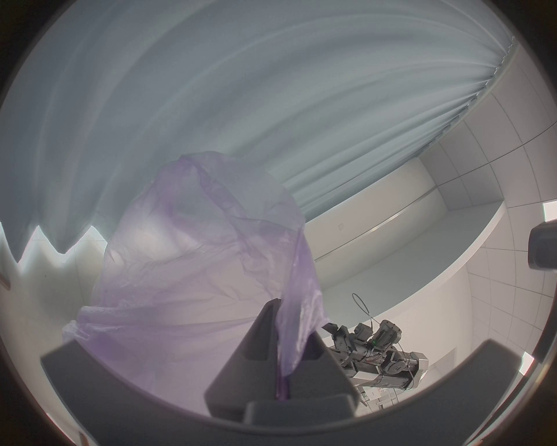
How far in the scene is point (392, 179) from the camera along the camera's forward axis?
165.6cm

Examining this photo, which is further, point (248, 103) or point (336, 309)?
point (336, 309)

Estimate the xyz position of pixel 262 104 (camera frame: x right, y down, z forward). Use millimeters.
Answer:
(-32, -246, 259)

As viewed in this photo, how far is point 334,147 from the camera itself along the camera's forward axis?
519 mm

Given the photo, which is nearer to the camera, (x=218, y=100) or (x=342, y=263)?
(x=218, y=100)

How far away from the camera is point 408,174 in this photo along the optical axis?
1574mm

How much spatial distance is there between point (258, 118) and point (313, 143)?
22.5cm

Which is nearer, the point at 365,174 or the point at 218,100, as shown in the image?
the point at 218,100

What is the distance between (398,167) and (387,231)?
2.911 ft

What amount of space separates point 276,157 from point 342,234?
1.81m

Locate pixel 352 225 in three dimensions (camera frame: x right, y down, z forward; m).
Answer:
(1.018, 0.030, 1.922)

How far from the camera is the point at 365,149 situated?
0.64 m

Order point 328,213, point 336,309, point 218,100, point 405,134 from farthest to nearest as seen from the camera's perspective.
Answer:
point 328,213
point 336,309
point 405,134
point 218,100

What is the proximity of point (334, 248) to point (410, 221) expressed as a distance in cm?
114.1

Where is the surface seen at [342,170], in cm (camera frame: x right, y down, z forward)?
(36.5, -30.3, 78.6)

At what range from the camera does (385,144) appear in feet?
2.20

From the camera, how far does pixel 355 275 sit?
1981 mm

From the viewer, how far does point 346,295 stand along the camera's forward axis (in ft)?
5.47

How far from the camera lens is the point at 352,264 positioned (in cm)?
198.1

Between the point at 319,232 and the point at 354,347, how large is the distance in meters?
1.87

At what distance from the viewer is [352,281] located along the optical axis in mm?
1869

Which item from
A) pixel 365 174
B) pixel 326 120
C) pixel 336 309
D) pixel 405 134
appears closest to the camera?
pixel 326 120

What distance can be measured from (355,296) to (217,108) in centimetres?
198.1
